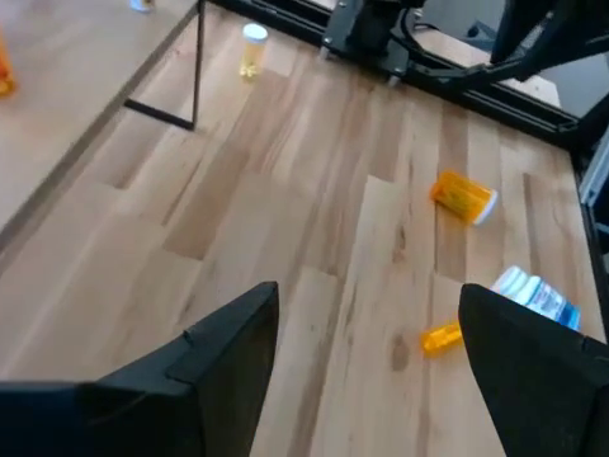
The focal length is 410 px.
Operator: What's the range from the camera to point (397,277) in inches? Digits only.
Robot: 16.5
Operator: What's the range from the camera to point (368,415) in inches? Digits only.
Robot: 13.4
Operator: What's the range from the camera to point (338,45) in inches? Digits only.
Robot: 22.4
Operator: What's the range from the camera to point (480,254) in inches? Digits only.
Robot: 18.2
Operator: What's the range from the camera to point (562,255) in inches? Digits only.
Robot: 19.4
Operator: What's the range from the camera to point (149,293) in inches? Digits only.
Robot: 13.9
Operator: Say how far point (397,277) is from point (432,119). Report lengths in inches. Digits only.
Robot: 10.5
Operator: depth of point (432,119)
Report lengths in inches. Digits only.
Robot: 22.5
